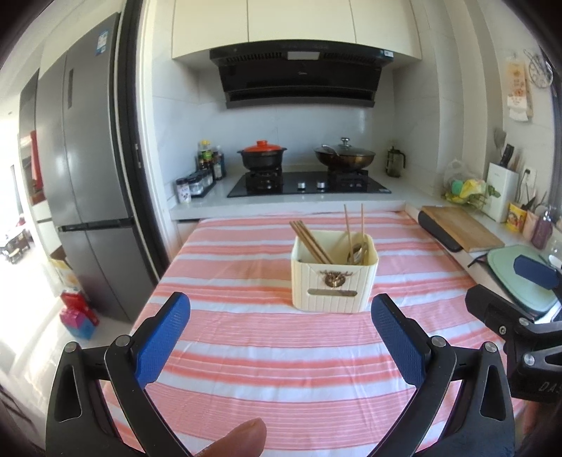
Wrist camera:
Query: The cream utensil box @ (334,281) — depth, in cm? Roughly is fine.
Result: 37 cm.
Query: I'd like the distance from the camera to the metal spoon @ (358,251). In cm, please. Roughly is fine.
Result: 45 cm.
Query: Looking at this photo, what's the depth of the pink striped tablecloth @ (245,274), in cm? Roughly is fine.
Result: 54 cm.
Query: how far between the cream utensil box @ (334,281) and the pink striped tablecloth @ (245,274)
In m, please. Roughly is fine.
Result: 0.25 m.
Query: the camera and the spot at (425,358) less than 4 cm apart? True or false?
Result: False.
